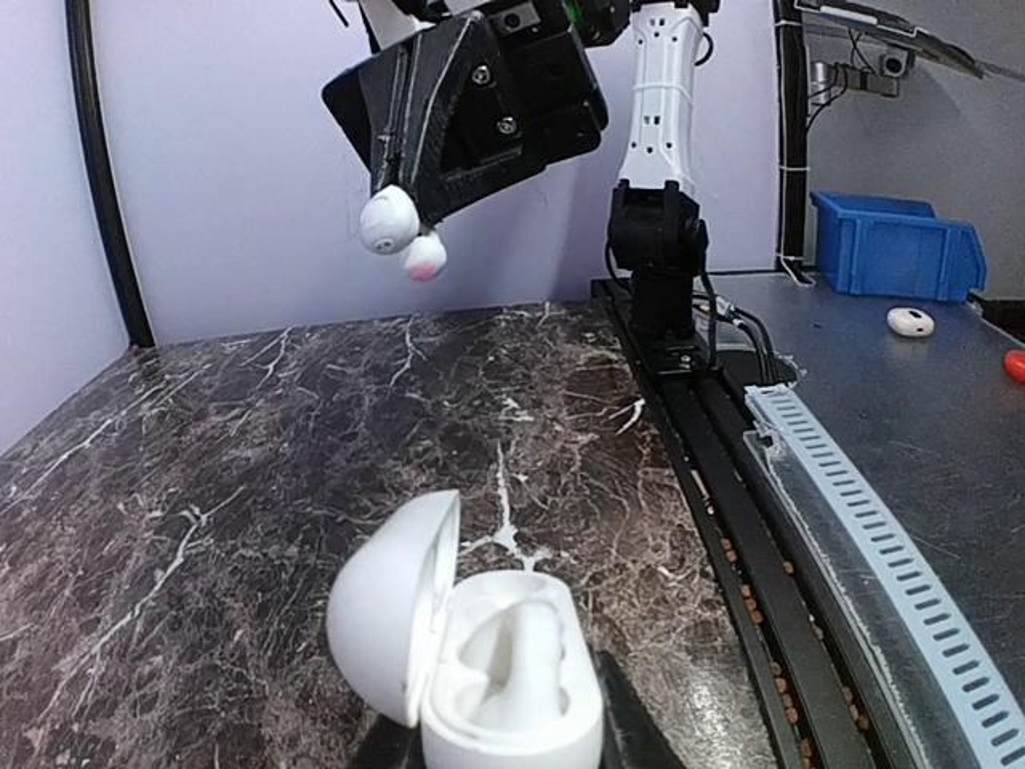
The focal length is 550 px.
From this vantage point, how far off is the blue bin?
[A] 0.281 m
[B] 0.139 m
[C] 0.069 m
[D] 0.566 m
D

What's the glossy white earbud near (389, 220)'s width?
0.016 m

How far does the camera sit from the white charging case?
[A] 0.125 m
[B] 0.228 m
[C] 0.069 m
[D] 0.414 m
C

Let me check the distance from the glossy white earbud near (389, 220) to the blue bin near (884, 247).
[A] 0.691 m
[B] 1.195 m
A

